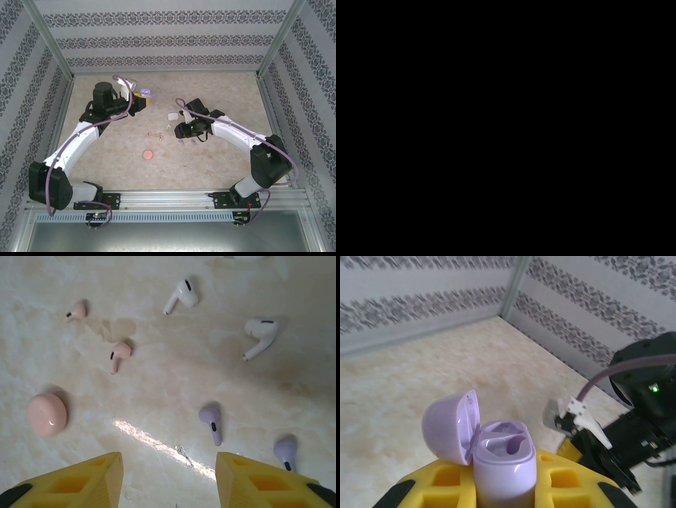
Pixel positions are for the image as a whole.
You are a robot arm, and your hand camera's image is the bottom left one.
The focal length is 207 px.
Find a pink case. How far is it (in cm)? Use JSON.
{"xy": [47, 414], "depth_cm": 22.0}
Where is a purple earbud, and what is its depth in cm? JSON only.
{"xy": [212, 423], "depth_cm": 16.3}
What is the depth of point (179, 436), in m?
0.186
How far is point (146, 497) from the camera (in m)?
0.203
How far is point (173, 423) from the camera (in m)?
0.188
